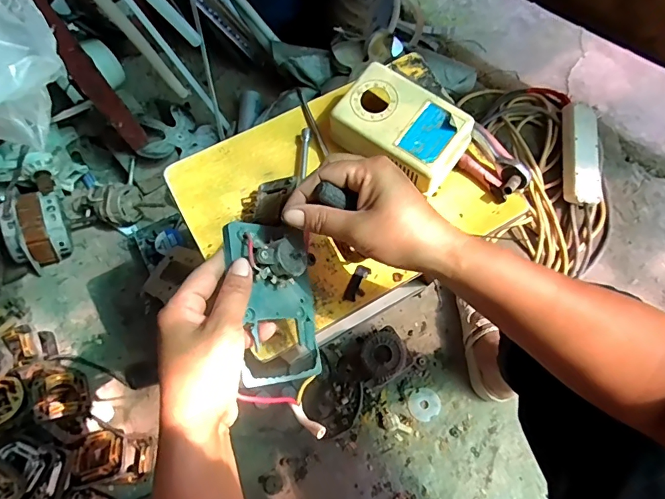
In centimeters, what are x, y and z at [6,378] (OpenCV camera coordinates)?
(-54.9, 21.7, 73.7)

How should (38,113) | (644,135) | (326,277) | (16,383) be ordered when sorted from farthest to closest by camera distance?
(644,135), (16,383), (326,277), (38,113)

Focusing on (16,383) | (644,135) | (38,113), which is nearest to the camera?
(38,113)

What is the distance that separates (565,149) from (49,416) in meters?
1.107

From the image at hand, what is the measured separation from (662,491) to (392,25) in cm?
104.2

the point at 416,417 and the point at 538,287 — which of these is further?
the point at 416,417

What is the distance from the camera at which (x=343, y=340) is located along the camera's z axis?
0.851m

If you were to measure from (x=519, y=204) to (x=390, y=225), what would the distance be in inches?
9.35

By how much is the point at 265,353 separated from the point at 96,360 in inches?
22.51

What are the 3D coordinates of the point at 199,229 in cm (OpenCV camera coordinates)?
(-13.8, -2.1, 45.5)

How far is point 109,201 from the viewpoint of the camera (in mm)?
852

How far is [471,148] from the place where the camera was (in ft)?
1.625

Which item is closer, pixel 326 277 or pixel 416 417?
pixel 326 277

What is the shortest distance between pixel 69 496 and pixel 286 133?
680 mm

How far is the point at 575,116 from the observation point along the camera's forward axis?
0.947 m

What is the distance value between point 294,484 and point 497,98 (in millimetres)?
927

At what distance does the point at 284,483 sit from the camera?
30.74 inches

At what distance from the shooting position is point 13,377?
74.1 cm

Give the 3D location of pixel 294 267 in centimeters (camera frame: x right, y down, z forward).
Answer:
(-3.1, 1.5, 35.0)

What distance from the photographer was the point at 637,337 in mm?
308

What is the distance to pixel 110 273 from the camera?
873mm

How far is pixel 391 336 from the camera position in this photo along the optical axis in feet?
2.614
